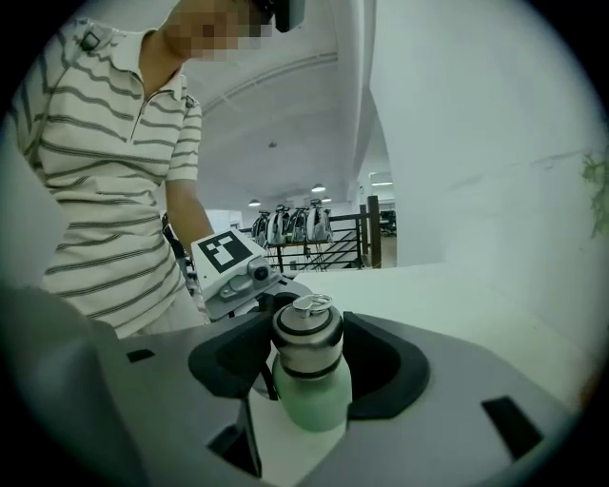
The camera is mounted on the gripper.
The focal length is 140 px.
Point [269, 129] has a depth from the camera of 108.2 in.
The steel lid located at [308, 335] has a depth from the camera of 3.5 in.
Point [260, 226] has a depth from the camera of 73.5 in.
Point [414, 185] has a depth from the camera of 25.2 in.
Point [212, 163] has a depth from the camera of 130.0 in.
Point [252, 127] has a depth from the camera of 102.5 in.
